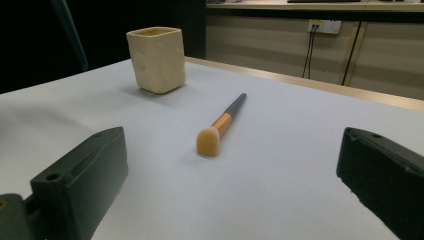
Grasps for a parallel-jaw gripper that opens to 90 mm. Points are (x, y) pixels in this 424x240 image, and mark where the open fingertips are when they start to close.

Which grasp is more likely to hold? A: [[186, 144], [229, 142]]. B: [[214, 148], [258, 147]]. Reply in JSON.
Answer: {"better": "A", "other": "finger_hits_object"}

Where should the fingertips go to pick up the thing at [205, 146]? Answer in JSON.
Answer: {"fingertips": [[188, 147], [227, 144]]}

